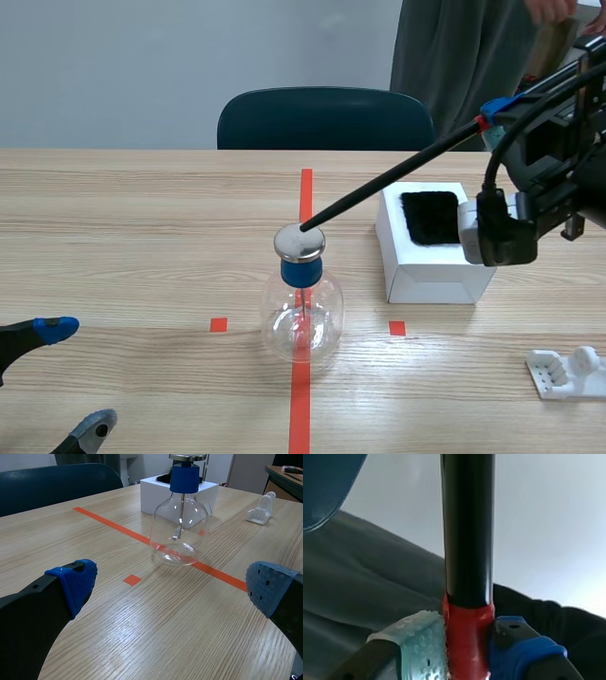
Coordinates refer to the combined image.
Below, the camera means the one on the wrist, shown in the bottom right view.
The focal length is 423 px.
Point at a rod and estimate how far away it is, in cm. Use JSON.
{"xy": [465, 492], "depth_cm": 10.1}
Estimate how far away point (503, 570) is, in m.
1.654
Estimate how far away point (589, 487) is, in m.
1.351
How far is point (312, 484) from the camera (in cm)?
46.4
